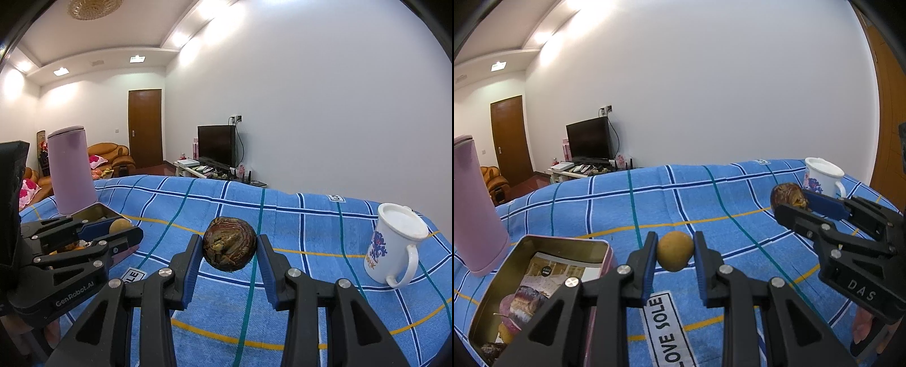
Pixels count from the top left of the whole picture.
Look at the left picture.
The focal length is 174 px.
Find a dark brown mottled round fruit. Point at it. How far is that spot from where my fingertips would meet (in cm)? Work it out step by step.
Where the fingertips would meet: at (229, 242), depth ≈ 12.9 cm
Dark brown mottled round fruit: at (230, 247), depth ≈ 10.8 cm
Ahead = object depth − fingertip depth = 10.8 − 12.9 = -2.1 cm
Right of the fingertips ≈ 0.0 cm
Down from the fingertips ≈ -0.2 cm
Straight-line distance = √(ahead² + right² + down²) = √((-2.1)² + 0.0² + (-0.2)²) = 2.1 cm
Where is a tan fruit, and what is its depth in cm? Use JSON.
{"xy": [119, 226], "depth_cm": 14.4}
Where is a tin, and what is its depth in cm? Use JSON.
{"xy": [96, 210], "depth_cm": 29.2}
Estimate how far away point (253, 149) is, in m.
1.67
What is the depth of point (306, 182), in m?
1.26
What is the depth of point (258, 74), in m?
1.36
